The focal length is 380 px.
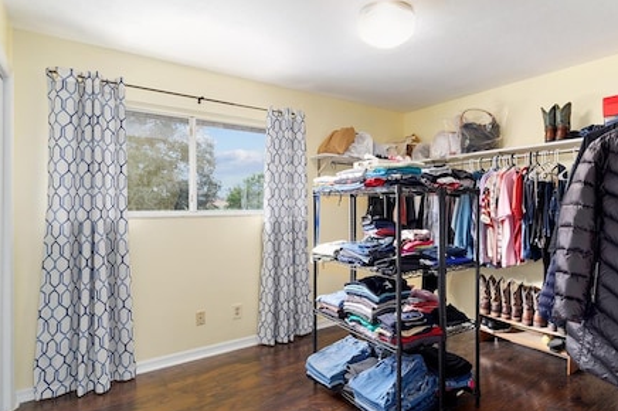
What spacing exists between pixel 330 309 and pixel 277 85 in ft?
7.25

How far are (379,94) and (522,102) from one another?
4.54ft

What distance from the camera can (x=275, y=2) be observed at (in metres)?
2.21

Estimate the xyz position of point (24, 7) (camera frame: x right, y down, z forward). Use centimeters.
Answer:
(-165, -117, 247)

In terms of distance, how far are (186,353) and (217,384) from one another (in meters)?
0.58

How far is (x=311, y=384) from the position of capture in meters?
2.72

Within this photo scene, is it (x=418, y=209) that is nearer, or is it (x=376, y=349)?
(x=376, y=349)

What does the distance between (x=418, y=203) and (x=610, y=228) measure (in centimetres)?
256

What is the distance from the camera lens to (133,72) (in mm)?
3113

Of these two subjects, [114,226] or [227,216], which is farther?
[227,216]

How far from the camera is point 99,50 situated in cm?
300

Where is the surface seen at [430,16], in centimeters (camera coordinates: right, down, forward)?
(76, -117, 227)

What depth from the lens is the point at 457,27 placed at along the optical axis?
7.81ft

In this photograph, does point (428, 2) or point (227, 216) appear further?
point (227, 216)

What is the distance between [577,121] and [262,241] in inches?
115

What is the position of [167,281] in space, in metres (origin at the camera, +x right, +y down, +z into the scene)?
(-1.12, 0.62, 3.23)

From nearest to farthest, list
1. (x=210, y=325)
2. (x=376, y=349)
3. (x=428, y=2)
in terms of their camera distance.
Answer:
(x=428, y=2), (x=376, y=349), (x=210, y=325)

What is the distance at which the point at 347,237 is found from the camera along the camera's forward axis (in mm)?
4167

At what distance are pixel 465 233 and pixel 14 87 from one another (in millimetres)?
3480

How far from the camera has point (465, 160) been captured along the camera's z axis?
3.73 m

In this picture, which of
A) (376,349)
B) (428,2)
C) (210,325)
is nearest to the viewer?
(428,2)

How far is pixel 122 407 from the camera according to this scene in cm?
259

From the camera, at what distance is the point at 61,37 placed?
2862 mm
